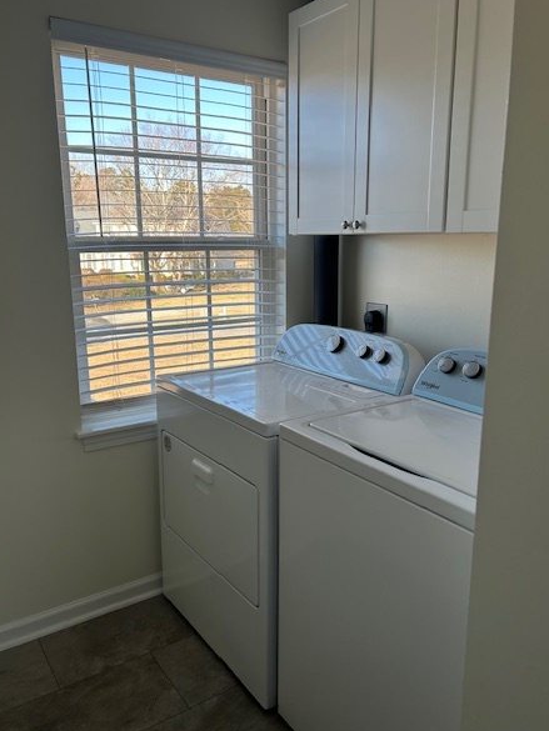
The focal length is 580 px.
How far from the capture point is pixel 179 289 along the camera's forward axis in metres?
2.35

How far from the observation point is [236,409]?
1764 millimetres

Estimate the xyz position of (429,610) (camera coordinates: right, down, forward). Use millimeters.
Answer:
(324, 512, 1213)

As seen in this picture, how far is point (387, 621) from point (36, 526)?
1380 millimetres

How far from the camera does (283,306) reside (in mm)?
2612

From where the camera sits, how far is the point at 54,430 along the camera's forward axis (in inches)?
82.7

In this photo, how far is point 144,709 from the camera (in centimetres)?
183

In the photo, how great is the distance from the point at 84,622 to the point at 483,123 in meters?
2.19

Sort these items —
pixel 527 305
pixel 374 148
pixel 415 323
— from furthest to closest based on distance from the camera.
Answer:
pixel 415 323
pixel 374 148
pixel 527 305

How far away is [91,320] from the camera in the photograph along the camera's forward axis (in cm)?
219

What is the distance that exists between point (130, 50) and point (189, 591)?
195 cm

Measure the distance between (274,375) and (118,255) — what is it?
2.43ft

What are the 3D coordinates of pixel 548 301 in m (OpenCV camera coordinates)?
(0.32, -0.07, 0.69)

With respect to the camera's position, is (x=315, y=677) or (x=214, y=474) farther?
(x=214, y=474)

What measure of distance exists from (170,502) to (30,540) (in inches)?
20.4

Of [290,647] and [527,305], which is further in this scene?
[290,647]

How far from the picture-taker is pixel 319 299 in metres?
2.55

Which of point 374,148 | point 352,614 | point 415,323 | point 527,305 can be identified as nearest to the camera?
point 527,305

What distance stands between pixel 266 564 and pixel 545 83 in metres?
1.41

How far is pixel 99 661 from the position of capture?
203 centimetres

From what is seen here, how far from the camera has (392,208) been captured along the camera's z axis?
6.01 ft

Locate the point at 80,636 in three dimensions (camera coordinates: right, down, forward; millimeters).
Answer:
(-726, 1016, 2162)
